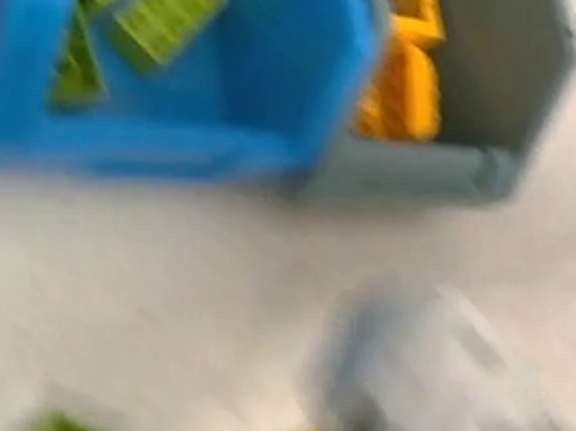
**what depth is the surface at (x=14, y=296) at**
37.0 centimeters

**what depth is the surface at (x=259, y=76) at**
43.4 centimeters

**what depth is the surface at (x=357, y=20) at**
37.5 centimeters

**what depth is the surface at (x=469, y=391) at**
19.4 centimeters

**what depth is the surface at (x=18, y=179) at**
38.4 centimeters

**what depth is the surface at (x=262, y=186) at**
46.1 centimeters

